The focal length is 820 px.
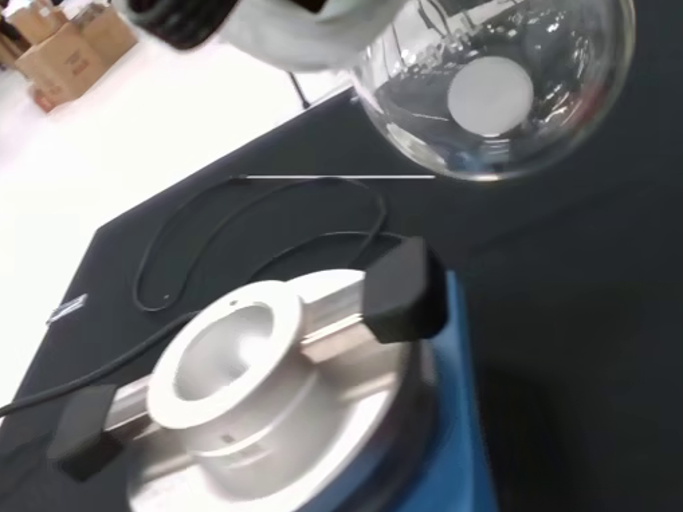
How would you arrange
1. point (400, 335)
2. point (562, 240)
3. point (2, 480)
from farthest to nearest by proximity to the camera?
point (2, 480) → point (562, 240) → point (400, 335)

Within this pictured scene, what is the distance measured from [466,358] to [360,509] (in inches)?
3.46

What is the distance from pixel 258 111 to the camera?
3473 mm

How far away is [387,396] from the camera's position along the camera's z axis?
29.9 centimetres

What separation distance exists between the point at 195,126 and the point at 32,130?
2.27 m

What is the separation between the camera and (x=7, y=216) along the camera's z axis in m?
4.35

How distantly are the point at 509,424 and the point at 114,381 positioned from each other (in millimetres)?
350

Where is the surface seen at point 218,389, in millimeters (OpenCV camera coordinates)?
(-51, 56, 342)

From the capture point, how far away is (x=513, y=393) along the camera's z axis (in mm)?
396

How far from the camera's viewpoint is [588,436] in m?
0.35

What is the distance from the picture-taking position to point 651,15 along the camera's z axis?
1.930 feet

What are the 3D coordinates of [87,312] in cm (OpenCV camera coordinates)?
(-23.1, 5.2, 75.5)

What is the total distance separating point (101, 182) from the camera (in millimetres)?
3907

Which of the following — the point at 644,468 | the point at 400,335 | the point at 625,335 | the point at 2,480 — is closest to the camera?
the point at 400,335

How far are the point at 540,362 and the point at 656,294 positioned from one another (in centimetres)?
6.4

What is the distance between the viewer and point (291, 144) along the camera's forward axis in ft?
2.57

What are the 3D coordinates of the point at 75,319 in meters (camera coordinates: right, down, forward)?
(-0.243, 0.059, 0.761)

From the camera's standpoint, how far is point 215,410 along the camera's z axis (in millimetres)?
306

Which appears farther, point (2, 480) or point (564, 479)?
point (2, 480)

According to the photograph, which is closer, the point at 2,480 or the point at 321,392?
the point at 321,392

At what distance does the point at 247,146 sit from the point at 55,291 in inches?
100.98

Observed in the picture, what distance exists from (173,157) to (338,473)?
3.46 meters
